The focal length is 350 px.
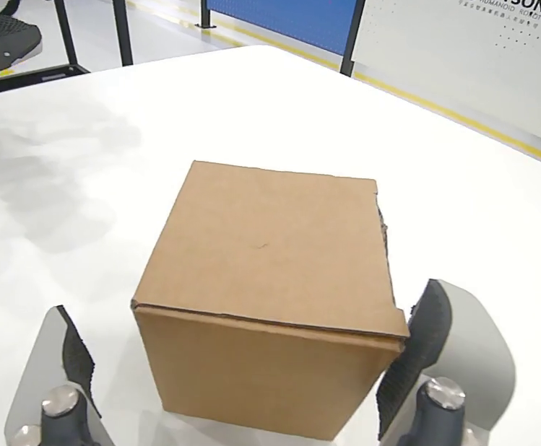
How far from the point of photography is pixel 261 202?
0.129 m

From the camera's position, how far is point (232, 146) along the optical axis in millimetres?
340

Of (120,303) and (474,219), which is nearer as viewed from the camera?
(120,303)

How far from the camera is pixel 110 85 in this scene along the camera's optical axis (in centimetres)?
40.9

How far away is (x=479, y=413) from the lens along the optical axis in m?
0.074

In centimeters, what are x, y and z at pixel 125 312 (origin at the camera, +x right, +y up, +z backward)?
(-8.3, -5.2, -19.0)

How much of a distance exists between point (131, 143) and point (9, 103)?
0.151m

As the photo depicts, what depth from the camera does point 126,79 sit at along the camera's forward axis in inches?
16.74

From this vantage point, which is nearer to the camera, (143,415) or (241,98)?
(143,415)

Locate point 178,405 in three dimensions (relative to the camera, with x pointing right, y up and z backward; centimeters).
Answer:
(-4.1, -8.1, -14.3)

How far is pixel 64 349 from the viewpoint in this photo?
0.290 feet

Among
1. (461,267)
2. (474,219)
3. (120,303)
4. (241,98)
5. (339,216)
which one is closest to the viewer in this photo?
(339,216)

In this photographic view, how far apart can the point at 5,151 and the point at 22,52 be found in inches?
6.79

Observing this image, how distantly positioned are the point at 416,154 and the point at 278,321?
33.3 cm

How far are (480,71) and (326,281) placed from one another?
203.5cm

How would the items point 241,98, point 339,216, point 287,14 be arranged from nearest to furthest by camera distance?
point 339,216, point 241,98, point 287,14

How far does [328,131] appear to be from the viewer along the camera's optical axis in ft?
1.277

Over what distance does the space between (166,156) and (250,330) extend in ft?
0.831

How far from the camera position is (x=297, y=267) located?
10.7cm

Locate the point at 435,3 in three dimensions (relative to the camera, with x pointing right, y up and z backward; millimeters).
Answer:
(769, 1027, -1713)

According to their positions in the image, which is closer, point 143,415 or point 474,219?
point 143,415

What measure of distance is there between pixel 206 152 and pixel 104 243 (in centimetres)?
13.5

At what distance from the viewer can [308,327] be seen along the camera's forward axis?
9.3 centimetres
